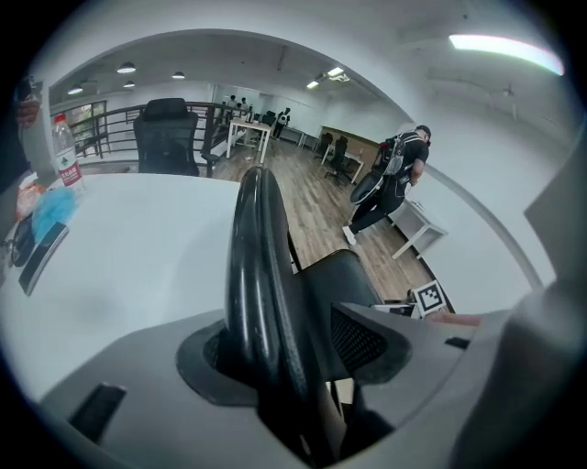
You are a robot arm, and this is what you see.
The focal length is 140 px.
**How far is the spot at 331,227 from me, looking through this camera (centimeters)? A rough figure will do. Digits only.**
180

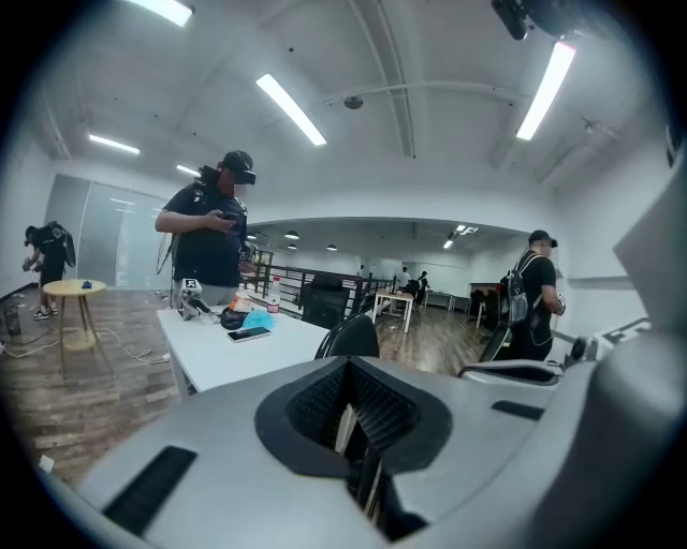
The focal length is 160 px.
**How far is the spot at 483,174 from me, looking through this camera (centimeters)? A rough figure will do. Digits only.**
204

